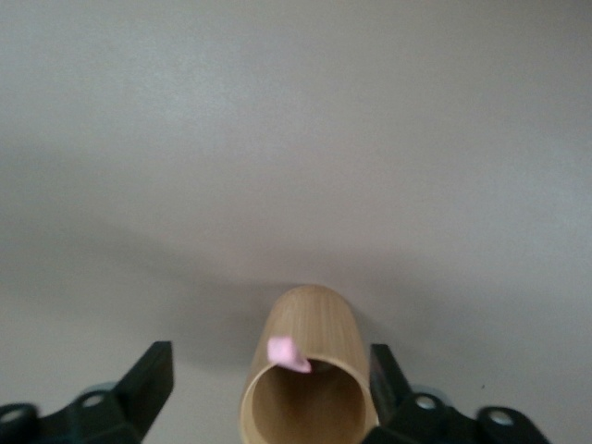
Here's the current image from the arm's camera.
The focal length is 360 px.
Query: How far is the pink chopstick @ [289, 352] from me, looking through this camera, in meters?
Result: 0.195 meters
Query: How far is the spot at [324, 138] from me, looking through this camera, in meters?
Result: 0.301 meters
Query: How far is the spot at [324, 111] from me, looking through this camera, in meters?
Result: 0.298 meters
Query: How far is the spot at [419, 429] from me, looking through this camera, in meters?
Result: 0.093 meters
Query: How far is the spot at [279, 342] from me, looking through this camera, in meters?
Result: 0.210 meters
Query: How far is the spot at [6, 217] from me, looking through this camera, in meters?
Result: 0.319 meters
